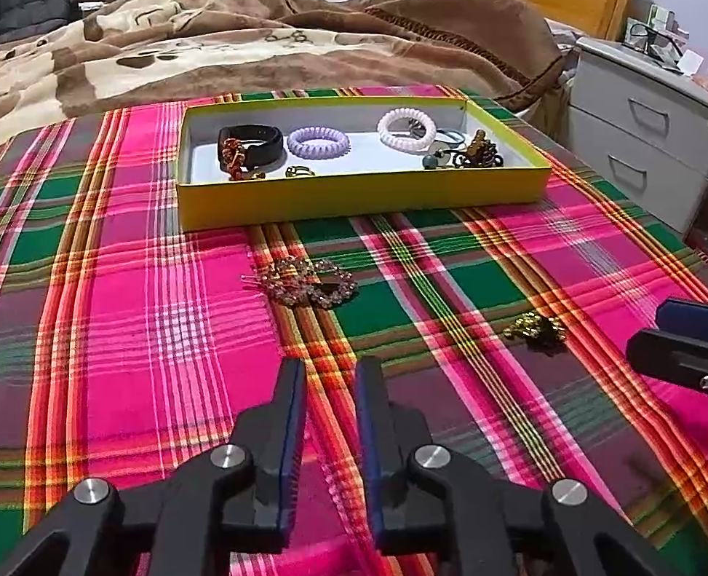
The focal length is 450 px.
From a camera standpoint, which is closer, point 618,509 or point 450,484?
point 450,484

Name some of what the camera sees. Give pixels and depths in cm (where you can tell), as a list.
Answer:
- plaid tablecloth (107, 341): 20.0 cm
- rhinestone hair clip (308, 282): 24.7 cm
- yellow tray (361, 196): 29.2 cm
- brown blanket (166, 51)
- purple coil hair tie (318, 141)
- black band (260, 143)

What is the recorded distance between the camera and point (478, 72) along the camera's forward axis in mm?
837

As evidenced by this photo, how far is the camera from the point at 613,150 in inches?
34.13

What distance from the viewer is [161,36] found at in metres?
0.94

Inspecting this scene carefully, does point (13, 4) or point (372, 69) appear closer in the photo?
point (372, 69)

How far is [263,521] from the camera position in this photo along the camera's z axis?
6.9 centimetres

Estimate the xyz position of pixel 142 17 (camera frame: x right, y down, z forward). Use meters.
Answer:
(-0.633, -0.804, 1.056)

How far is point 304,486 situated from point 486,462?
7.6cm

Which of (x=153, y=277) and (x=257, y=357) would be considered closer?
(x=257, y=357)

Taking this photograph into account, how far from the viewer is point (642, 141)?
2.630 feet

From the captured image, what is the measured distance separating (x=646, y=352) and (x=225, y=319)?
7.70 inches

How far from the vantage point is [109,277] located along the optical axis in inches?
9.18

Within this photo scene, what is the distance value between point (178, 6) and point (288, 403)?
1441 mm

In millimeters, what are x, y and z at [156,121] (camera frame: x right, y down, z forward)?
(-205, -171, 408)

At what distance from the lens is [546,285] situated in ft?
0.88

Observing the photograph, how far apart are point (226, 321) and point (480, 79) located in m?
0.82

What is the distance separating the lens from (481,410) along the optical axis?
19.5 cm
